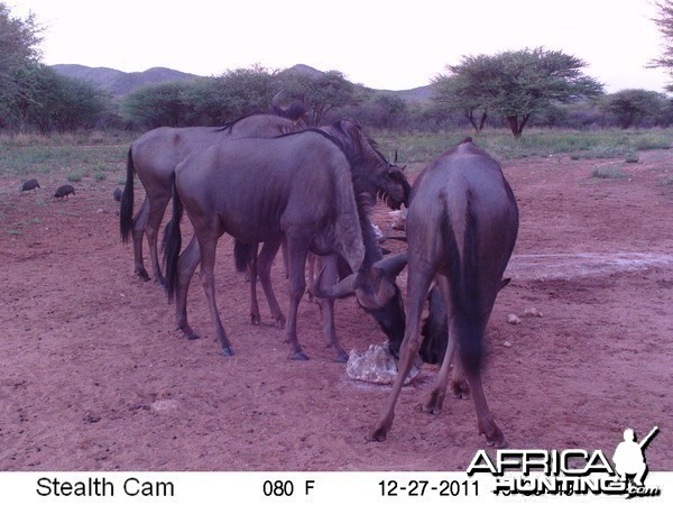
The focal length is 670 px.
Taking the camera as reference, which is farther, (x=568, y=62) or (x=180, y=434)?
(x=568, y=62)

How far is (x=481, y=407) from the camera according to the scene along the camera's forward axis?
370 cm

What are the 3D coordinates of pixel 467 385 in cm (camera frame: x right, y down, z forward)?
(87, 89, 448)

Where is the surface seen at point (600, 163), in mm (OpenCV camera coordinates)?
(6990, -2360, 17797)

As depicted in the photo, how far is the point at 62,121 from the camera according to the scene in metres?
38.3

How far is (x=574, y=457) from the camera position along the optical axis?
348 cm

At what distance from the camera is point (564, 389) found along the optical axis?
14.9 ft

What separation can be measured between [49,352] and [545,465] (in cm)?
385

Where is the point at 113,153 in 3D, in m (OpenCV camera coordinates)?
(-7.68, -3.42, 23.20)

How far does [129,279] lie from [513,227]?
5043mm

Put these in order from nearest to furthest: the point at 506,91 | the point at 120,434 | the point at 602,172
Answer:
the point at 120,434, the point at 602,172, the point at 506,91

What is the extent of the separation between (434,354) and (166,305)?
116 inches

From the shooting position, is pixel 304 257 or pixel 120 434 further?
pixel 304 257

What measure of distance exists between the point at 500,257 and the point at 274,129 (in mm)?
3852

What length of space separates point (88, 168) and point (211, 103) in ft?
53.2

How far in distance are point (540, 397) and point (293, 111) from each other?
14.8 ft

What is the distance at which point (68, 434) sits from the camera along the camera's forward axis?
152 inches

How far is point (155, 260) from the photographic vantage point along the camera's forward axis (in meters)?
7.61

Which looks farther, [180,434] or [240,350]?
[240,350]

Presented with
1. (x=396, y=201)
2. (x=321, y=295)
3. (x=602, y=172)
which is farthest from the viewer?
(x=602, y=172)

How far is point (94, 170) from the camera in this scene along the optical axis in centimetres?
1762

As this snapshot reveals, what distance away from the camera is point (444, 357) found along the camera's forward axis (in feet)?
14.6

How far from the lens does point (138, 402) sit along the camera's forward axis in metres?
4.35
